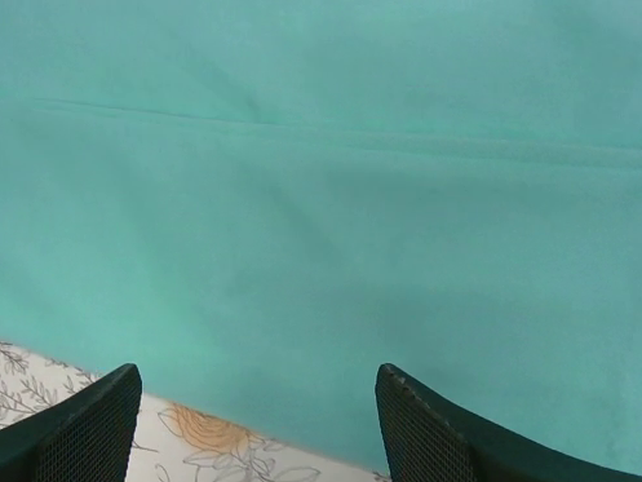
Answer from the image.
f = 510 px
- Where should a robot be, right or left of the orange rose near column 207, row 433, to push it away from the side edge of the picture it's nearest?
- left
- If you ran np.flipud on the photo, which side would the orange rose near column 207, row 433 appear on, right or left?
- left
